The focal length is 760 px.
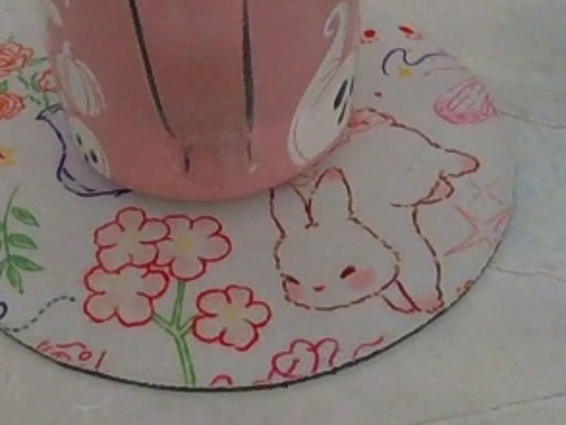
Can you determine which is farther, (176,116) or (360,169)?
(360,169)

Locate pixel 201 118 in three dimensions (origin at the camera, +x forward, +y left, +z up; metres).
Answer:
(0.127, 0.014, 0.016)

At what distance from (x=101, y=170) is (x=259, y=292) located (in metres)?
0.058

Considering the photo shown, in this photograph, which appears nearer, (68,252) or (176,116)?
(176,116)

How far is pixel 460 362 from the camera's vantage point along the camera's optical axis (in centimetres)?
17.8

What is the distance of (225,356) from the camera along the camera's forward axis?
176 mm

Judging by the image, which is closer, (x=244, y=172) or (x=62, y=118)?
(x=244, y=172)

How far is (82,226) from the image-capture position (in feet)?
0.667

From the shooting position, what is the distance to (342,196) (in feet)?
0.696

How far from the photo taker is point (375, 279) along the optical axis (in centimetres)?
19.2

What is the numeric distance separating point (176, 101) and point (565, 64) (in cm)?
17.3

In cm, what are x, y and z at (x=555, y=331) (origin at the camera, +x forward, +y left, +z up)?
(18.4, -6.3, -2.8)

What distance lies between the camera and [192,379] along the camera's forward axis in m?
0.171

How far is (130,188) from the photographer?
8.11 inches

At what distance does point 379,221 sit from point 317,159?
2.4 centimetres

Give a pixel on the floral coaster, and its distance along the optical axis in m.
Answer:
(211,294), 0.188 m

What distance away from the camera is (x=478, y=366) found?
17.7 centimetres

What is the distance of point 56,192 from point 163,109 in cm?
9.8
